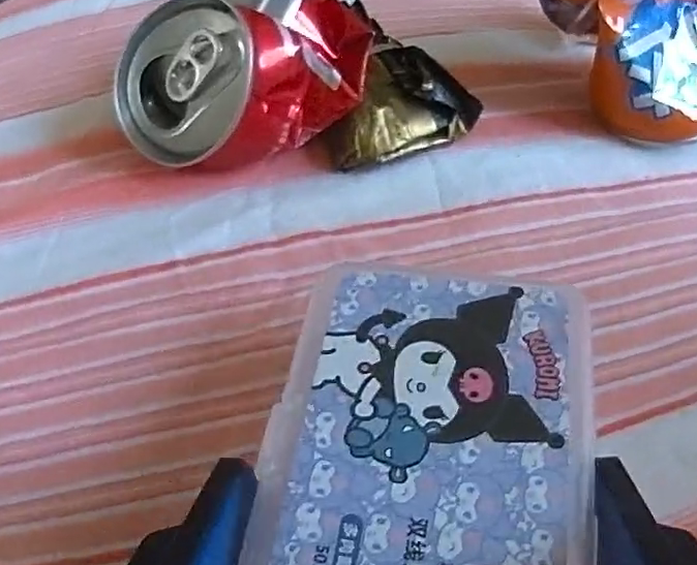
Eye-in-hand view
- How far away does the spot at (x=148, y=52) sit from the point where this was shot? A rough figure will do.
- approx. 20 centimeters
- How far away does the spot at (x=297, y=140) sit from the point where this was shot? A rough figure will do.
- approx. 20 centimeters
- How far away does the spot at (x=461, y=226) sit from the point where this was shot? A rough figure will do.
- approx. 20 centimeters
- How far away does the spot at (x=414, y=376) sit from the point where this was shot? A rough figure will do.
- approx. 11 centimeters
- How far away does the spot at (x=183, y=267) sit from the point where this was shot? A rough figure will do.
- approx. 19 centimeters
- How far away does the spot at (x=641, y=170) sit from the point where this was shot? A rough figure will do.
- approx. 21 centimeters
- depth from camera for the spot at (x=451, y=353)
A rough figure will do.
- approx. 11 centimeters
- What's the as-the-crow-flies distance from the spot at (x=148, y=52) to the spot at (x=641, y=170)? A rough figure will do.
- approx. 18 centimeters
